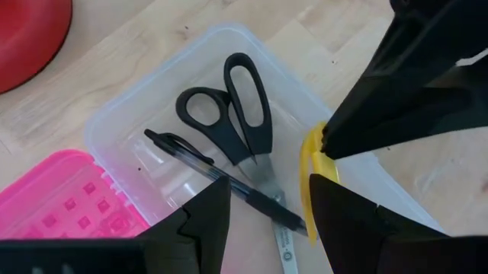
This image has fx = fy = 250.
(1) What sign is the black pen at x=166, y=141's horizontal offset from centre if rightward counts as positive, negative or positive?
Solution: negative
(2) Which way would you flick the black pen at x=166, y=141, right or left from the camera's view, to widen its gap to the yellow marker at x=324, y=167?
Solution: left
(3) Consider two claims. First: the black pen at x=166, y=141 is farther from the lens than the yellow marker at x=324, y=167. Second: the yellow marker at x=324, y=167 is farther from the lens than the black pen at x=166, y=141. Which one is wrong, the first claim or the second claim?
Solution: the second claim
